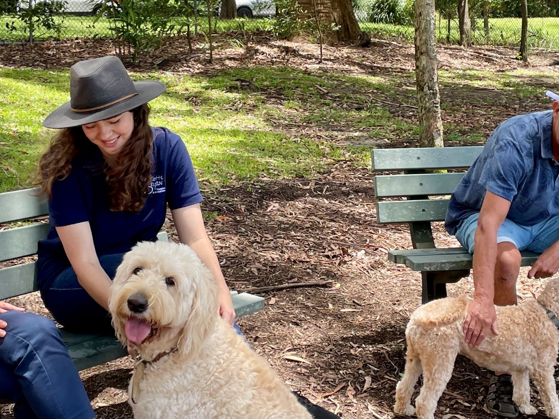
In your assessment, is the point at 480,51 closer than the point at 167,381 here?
No

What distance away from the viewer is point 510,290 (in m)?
4.17

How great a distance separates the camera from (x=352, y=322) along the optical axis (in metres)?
5.22

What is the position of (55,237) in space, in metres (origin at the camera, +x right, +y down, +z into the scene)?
(-0.94, 0.12, 3.81)

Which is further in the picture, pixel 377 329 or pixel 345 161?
pixel 345 161

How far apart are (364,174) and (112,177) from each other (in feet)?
16.9

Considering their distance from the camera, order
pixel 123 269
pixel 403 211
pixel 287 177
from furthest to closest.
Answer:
pixel 287 177, pixel 403 211, pixel 123 269

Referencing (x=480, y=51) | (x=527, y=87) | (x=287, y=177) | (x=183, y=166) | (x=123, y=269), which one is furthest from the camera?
(x=480, y=51)

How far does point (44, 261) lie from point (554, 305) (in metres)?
2.33

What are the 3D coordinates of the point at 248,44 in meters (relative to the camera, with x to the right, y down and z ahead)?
(-0.50, -2.73, 14.92)

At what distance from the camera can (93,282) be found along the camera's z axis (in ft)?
11.2

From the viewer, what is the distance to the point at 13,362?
297cm

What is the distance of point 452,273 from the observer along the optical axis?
474 cm

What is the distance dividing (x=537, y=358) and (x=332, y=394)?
992 millimetres

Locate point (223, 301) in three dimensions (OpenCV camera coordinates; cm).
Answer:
(-20, 34, 327)

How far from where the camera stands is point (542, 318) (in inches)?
159

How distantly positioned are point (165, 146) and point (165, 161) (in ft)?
0.20

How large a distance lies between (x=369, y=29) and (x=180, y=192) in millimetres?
16784

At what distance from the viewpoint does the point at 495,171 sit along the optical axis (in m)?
4.14

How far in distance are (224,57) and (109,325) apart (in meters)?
10.8

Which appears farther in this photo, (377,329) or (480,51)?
(480,51)

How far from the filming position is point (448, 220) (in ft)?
15.5

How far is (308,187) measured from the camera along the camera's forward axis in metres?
7.89
